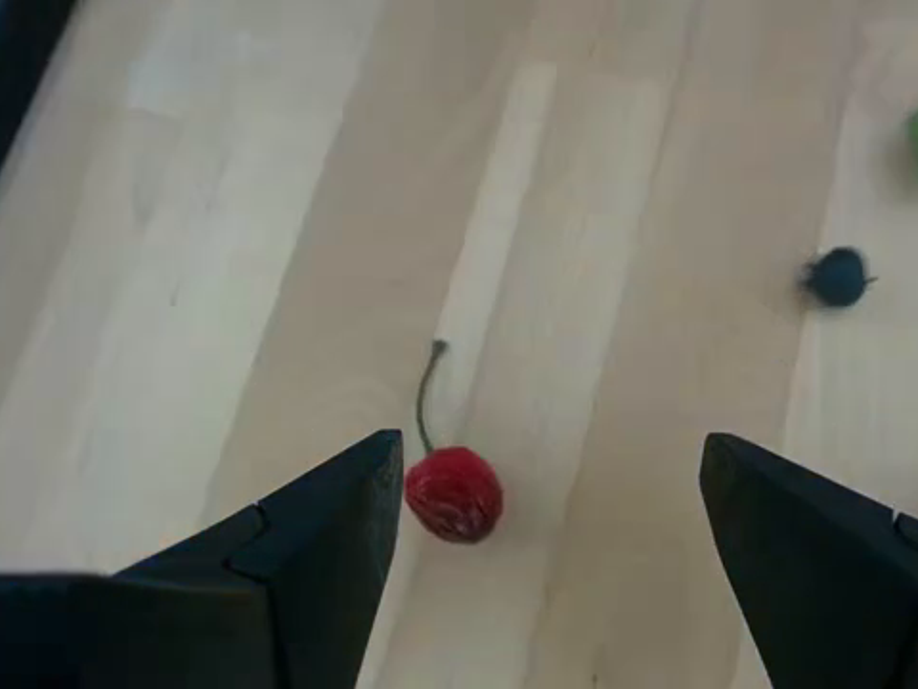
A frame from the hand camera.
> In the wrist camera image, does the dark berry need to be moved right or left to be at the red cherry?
left
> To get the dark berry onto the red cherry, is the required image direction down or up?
down
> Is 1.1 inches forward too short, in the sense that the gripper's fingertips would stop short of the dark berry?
yes
